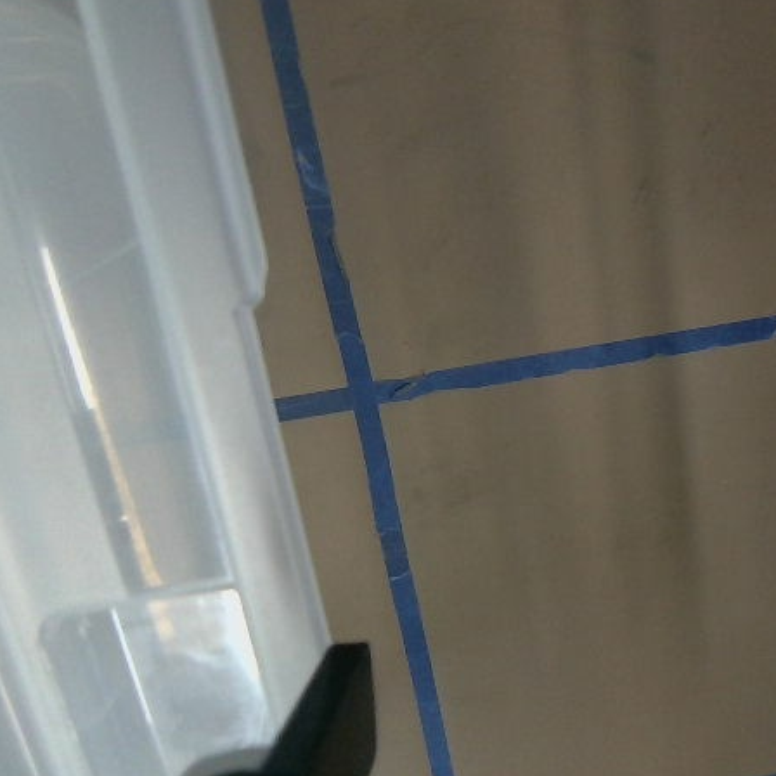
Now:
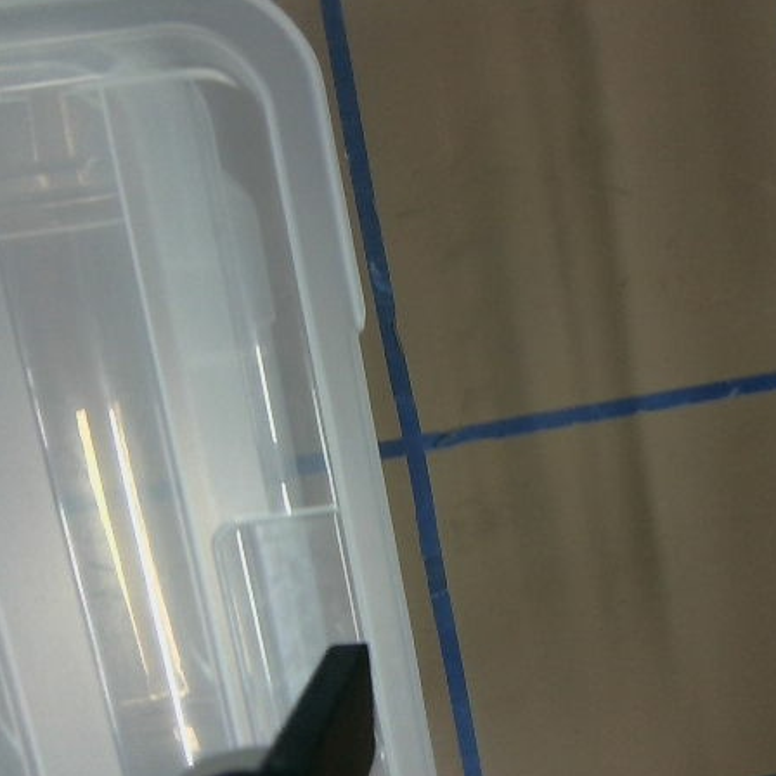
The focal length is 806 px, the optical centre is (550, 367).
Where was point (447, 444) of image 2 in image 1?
[407, 395]
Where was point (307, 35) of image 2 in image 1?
out of view
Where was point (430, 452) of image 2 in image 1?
[385, 405]
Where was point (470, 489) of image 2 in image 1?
[437, 451]
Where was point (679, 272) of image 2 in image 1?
[717, 172]
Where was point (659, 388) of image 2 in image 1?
[682, 326]
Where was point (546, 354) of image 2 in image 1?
[537, 279]
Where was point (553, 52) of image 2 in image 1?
out of view
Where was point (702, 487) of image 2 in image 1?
[730, 449]
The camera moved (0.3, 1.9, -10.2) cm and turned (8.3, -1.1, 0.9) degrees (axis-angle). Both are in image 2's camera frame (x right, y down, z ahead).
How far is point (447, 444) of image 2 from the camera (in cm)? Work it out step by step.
Same point in image 1: (407, 395)
Lens distortion: small
Without the rotation = (407, 395) rotated by (-8.3, 1.1, -0.9) degrees = (422, 515)
Parallax in y = 515 - 444 = 71 px
Pixels from centre = 515 - 367 = 148 px
Depth = (focal length * move down - pixels from centre * move ahead) / parallax = (806 * 1.9 - 148 * (-10.2)) / 71 = (1531.4 - (-1509.6)) / 71 = 3041 / 71 = 42.8 cm
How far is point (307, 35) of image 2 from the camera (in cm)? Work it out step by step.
Same point in image 1: out of view, so can't triangulate
Depth by eye ~ 39.2 cm
